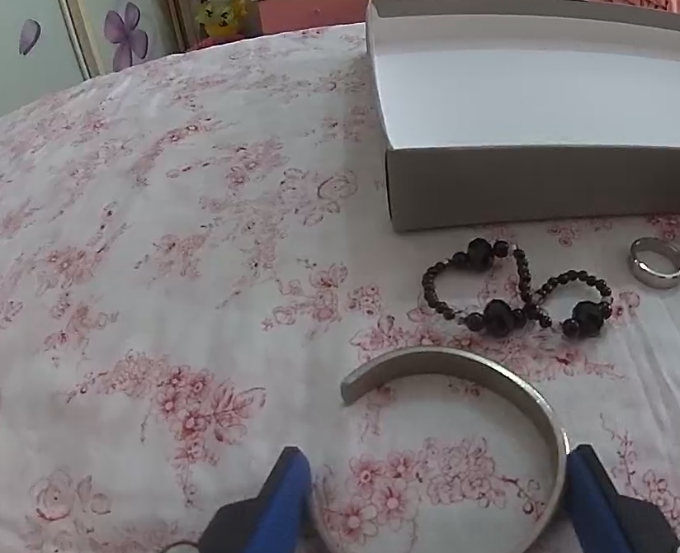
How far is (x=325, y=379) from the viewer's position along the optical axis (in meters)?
0.142

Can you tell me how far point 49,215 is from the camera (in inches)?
9.32

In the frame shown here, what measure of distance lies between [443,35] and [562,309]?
234 millimetres

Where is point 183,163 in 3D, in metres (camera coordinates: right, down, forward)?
(-0.080, -0.057, 0.243)

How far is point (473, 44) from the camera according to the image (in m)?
0.301

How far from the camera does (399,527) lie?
0.109 metres

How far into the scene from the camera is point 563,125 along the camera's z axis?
0.219m

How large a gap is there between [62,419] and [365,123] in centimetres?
18.6

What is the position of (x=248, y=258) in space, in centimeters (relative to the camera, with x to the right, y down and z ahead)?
(-3.3, -0.7, 18.4)

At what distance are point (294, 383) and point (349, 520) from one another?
4.4 cm

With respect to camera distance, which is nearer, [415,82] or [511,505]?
[511,505]

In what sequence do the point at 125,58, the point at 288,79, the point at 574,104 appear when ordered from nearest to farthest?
the point at 574,104, the point at 288,79, the point at 125,58

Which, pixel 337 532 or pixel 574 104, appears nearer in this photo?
pixel 337 532

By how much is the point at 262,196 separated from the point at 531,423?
5.50 inches

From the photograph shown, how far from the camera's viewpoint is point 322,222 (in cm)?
19.1

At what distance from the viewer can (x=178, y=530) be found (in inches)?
4.54

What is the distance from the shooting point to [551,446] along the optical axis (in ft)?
0.376
